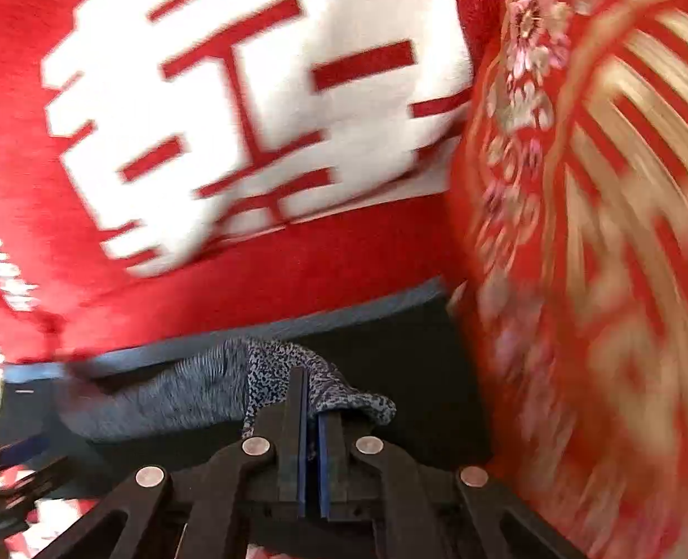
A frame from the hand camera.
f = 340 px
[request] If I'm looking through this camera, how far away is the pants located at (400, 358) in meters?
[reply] 0.243
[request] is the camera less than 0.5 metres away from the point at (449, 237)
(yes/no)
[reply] Yes
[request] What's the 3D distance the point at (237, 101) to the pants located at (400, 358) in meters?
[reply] 0.217
